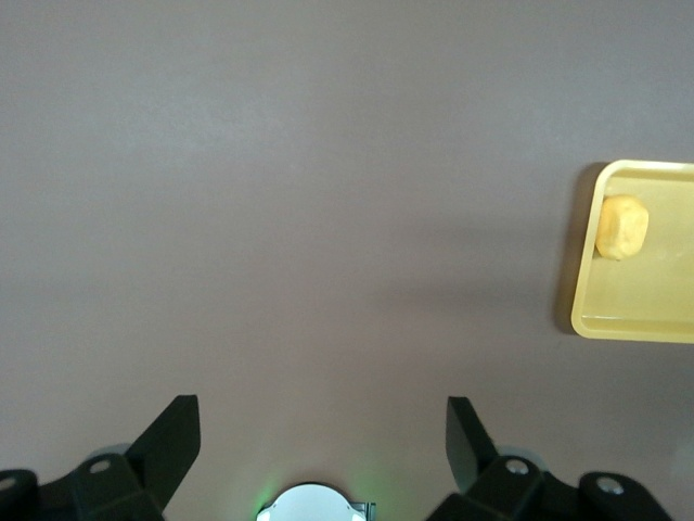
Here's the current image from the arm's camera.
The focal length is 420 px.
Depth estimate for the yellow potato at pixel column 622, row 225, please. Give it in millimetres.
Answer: ~570 mm
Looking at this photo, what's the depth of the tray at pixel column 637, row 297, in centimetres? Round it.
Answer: ~63 cm
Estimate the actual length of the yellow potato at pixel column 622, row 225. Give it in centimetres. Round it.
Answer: ~9 cm
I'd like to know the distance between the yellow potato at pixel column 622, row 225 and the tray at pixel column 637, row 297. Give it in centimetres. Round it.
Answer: ~13 cm
